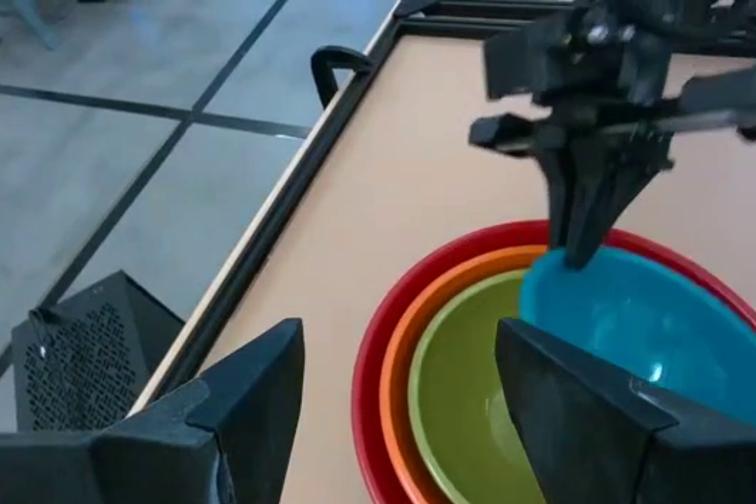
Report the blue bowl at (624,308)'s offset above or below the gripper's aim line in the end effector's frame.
Down: 3.1 inches
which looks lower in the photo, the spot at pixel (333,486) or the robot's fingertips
The spot at pixel (333,486)
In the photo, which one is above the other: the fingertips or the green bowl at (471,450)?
The fingertips
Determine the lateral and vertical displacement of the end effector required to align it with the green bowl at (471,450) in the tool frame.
Right: 2.7 inches, then down: 6.9 inches
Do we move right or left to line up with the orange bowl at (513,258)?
Right
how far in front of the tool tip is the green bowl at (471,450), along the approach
Approximately 6.1 inches
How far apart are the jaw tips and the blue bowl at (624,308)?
Approximately 10.3 inches
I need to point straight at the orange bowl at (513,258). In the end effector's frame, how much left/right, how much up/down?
Right: 4.2 inches, then down: 2.5 inches
